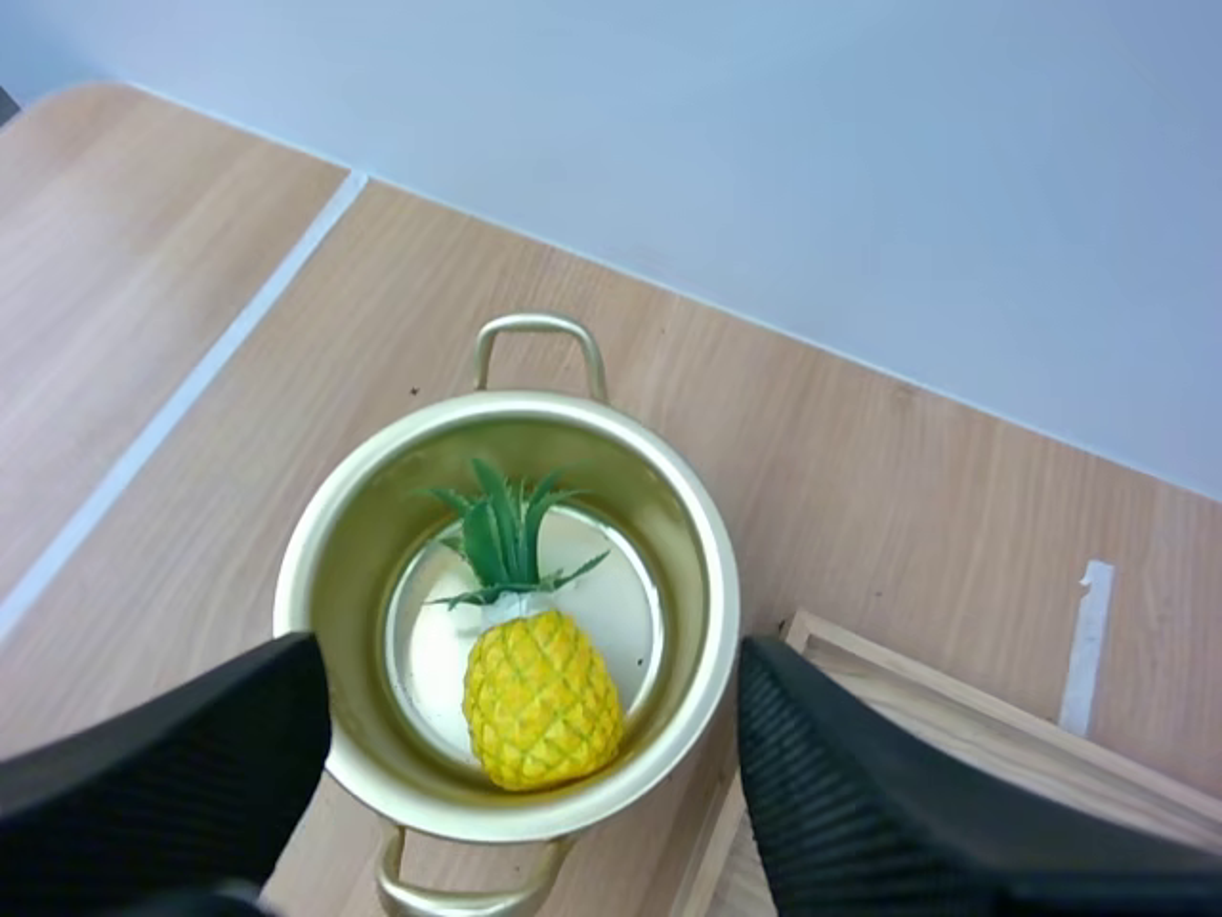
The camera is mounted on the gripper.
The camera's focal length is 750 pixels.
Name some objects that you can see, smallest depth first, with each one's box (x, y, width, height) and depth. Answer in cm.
yellow toy pineapple: [432, 460, 192, 331]; 26.0 cm
wooden tray: [672, 611, 550, 306]; 28.7 cm
gold metal pot: [273, 313, 466, 604]; 30.5 cm

